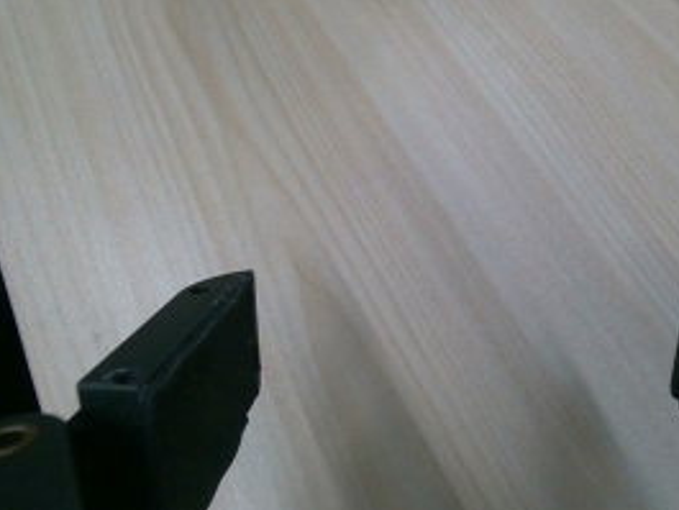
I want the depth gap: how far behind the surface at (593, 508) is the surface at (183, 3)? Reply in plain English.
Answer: 6.9 cm farther.
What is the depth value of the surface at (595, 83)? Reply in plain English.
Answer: Depth: 15.0 cm.
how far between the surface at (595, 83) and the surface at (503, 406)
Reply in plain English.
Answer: Roughly 9.5 cm.
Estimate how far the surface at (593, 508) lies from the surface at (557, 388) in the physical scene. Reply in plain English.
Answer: ~2.6 cm
